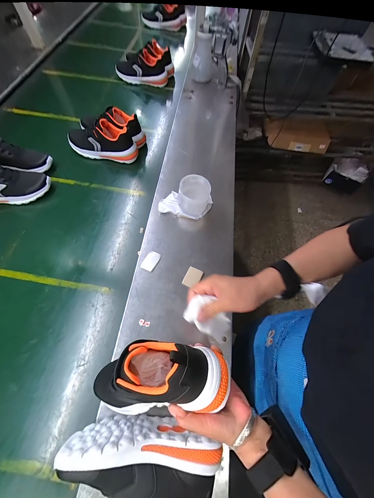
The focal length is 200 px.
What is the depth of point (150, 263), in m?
0.540
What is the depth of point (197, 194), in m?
0.560
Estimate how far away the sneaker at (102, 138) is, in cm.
72.5
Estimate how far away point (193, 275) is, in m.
0.527
